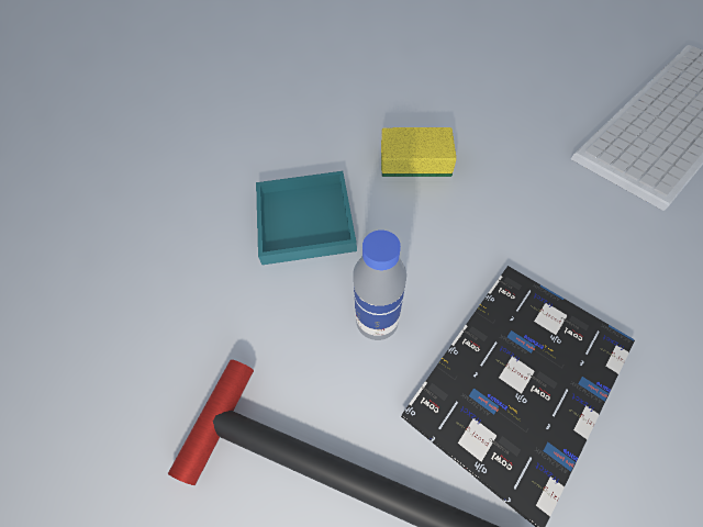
Prompt: Which object lies further away from the lens, the tray at <303, 217> or the hammer at <303, 459>?
Response: The tray

Prompt: The hammer at <303, 459> from the keyboard at <654, 134>, distance, in centimeters?
Response: Roughly 61.8 cm

Prompt: Which is closest to the camera between the sponge at <417, 152> and the spot at pixel <194, 453>?
Response: The spot at pixel <194, 453>

Prompt: Estimate the distance from the camera to the keyboard at <654, 134>. I need it in centimeters.
Response: Roughly 54.4 cm

Prompt: distance camera the spot at pixel <271, 240>
I need it in centimeters.
Response: Roughly 49.0 cm

Prompt: How far away from the viewer does the spot at pixel <497, 155> sit, in centimeters?
Response: Roughly 55.6 cm

